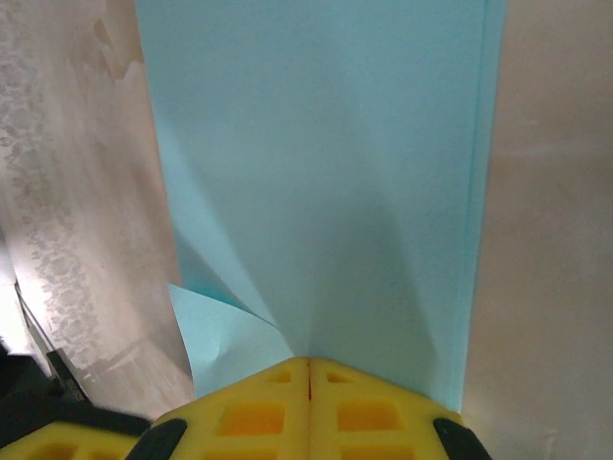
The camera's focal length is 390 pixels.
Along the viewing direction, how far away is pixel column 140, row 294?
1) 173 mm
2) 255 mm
1)
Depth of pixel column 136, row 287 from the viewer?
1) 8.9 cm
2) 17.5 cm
2)
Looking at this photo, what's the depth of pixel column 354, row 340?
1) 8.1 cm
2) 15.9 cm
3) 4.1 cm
1)
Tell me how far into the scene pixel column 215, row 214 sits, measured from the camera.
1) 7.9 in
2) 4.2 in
2)
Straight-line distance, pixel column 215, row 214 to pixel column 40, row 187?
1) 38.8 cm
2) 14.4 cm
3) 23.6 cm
3)
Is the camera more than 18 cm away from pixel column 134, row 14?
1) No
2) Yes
1)
